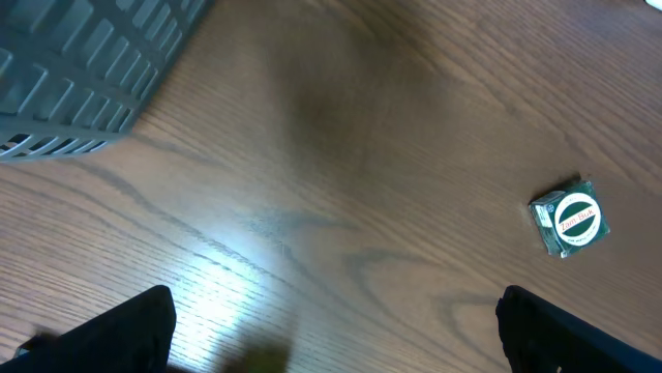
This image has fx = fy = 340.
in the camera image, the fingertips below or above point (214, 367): above
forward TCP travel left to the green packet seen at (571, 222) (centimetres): 23.0
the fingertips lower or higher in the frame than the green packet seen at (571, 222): lower
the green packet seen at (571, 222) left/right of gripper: right
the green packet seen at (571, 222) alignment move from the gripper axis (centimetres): right: 25.2, down: 11.6
